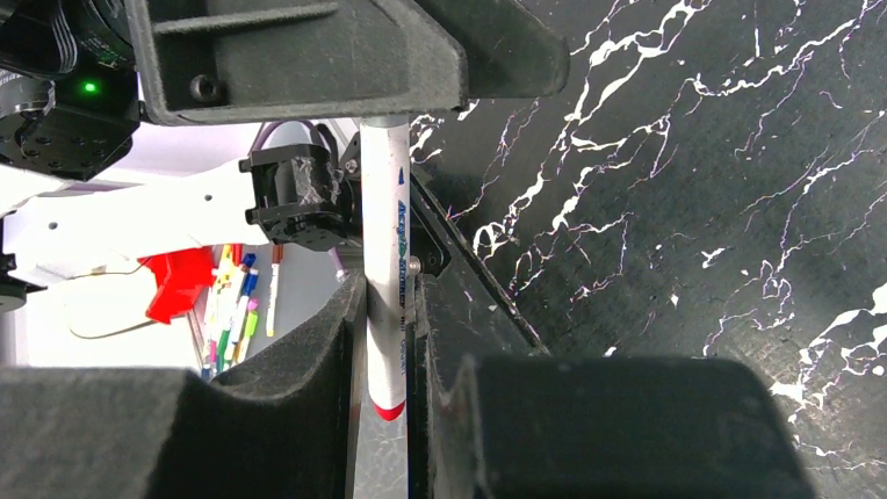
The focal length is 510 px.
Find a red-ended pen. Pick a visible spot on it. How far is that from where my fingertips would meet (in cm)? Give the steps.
Where the fingertips would meet: at (388, 283), depth ≈ 14.9 cm
Red-ended pen: at (383, 130), depth ≈ 12.4 cm
Ahead = object depth − fingertip depth = 12.4 − 14.9 = -2.5 cm
Right of the fingertips ≈ 0.0 cm
Down from the fingertips ≈ -4.0 cm
Straight-line distance = √(ahead² + right² + down²) = √((-2.5)² + 0.0² + (-4.0)²) = 4.7 cm
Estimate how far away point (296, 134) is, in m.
0.491
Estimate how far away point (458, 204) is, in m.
0.453
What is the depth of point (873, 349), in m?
0.246
